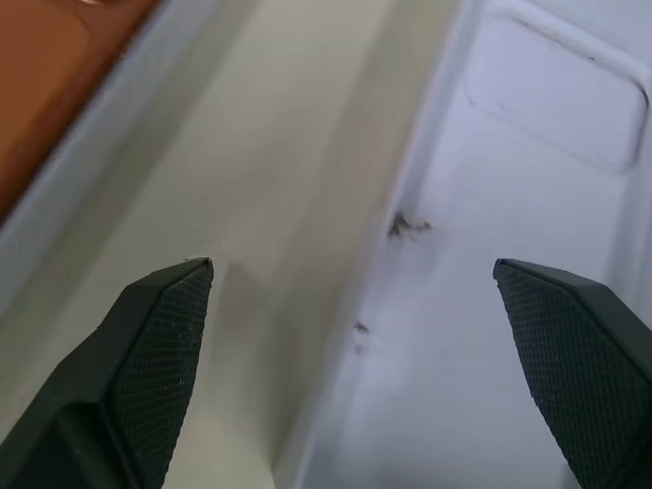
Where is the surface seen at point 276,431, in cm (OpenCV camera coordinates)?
(-1.3, 4.9, 10.9)

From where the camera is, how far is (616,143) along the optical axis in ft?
0.52

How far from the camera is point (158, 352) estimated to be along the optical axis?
6.9 centimetres

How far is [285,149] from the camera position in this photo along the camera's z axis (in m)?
0.13

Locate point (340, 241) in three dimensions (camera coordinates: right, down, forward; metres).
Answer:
(0.004, -0.001, 0.126)

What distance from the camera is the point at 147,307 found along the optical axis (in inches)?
2.70

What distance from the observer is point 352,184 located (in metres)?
0.13

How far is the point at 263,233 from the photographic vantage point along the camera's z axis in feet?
0.40

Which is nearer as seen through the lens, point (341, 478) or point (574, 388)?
point (574, 388)

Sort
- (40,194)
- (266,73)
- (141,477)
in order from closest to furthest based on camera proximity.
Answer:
(141,477) → (40,194) → (266,73)

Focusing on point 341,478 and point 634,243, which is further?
point 634,243

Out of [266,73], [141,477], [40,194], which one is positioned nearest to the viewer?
[141,477]

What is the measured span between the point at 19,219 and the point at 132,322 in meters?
0.05

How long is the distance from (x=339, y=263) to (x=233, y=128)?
0.05 m

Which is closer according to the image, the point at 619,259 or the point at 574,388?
the point at 574,388

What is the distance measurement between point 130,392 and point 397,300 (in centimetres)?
8.0

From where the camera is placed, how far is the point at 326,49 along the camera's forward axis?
143mm

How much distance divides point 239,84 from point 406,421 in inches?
4.46

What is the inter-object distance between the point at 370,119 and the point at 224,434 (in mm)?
105

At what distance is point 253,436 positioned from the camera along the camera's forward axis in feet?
0.35

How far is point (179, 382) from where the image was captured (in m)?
0.08

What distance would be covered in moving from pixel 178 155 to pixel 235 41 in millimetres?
45

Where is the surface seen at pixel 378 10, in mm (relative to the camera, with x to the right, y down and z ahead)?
(19, -86, 151)
